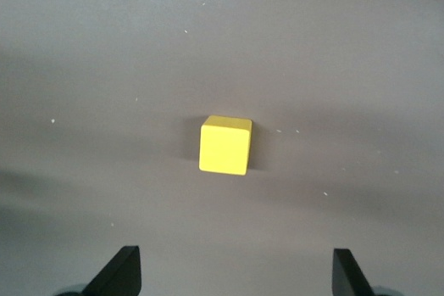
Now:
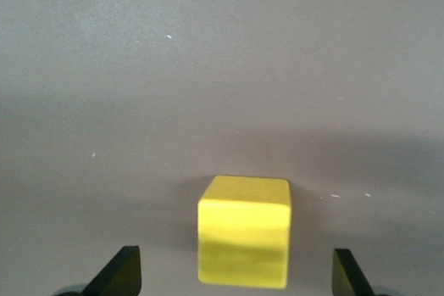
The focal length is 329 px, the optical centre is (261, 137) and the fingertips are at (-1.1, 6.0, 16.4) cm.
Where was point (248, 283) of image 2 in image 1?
[226, 171]
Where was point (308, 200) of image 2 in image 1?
[263, 132]
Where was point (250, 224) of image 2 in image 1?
[228, 139]
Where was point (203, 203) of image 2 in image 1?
[204, 126]
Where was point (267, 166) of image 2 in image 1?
[240, 111]
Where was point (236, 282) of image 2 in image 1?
[219, 171]
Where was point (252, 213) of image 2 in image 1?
[230, 133]
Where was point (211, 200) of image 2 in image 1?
[208, 125]
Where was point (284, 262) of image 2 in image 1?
[245, 160]
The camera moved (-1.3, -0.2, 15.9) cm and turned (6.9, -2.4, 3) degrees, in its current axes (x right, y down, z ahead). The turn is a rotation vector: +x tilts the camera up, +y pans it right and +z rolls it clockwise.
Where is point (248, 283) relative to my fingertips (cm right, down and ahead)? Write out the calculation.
Match in image 1: (226, 171)
Lens distortion: small
Corrected for the turn = (226, 171) rotated by (-6.9, 2.4, -3) degrees = (242, 213)
Disparity in y = 213 - 283 = -70 px
Pixels from centre = 213 - 137 = 76 px
Depth = (focal length · move down - pixels from centre · move ahead) / disparity = (329 · (-0.2) - 76 · 15.9) / (-70) = (-65.8 - 1208.4) / (-70) = -1274.2 / (-70) = 18.2 cm
Right of the camera = (x - centre x) · depth / focal length = (248 - 261) · 18.2 / 329 = -0.7 cm
Down from the camera = (y - centre y) · depth / focal length = (283 - 137) · 18.2 / 329 = 8.1 cm
Offset = (right, down, depth) - fingertips = (-0.7, 8.1, 18.2) - (-1.1, 6.0, 16.4) = (0.4, 2.1, 1.8) cm
Between the fingers? no
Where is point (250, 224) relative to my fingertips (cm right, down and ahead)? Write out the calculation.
Match in image 1: (228, 139)
Lens distortion: small
Corrected for the turn = (228, 139) rotated by (-6.9, 2.4, -3) degrees = (243, 180)
Disparity in y = 180 - 224 = -44 px
Pixels from centre = 180 - 137 = 43 px
Depth = (focal length · move down - pixels from centre · move ahead) / disparity = (329 · (-0.2) - 43 · 15.9) / (-44) = (-65.8 - 683.7) / (-44) = -749.5 / (-44) = 17.0 cm
Right of the camera = (x - centre x) · depth / focal length = (250 - 261) · 17.0 / 329 = -0.6 cm
Down from the camera = (y - centre y) · depth / focal length = (224 - 137) · 17.0 / 329 = 4.5 cm
Offset = (right, down, depth) - fingertips = (-0.6, 4.5, 17.0) - (-1.1, 6.0, 16.4) = (0.5, -1.5, 0.6) cm
Between the fingers? maybe
